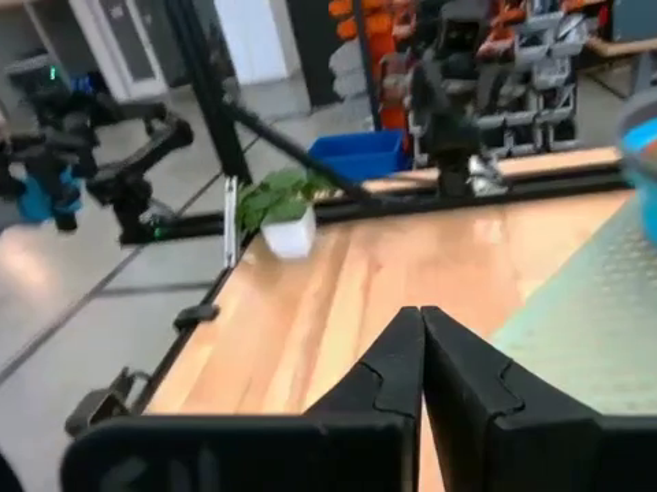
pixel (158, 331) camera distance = 2.2 meters
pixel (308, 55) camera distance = 4.1 meters
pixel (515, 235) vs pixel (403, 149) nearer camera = pixel (515, 235)
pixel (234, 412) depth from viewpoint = 0.5 meters
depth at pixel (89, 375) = 2.0 meters
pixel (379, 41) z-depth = 2.5 meters
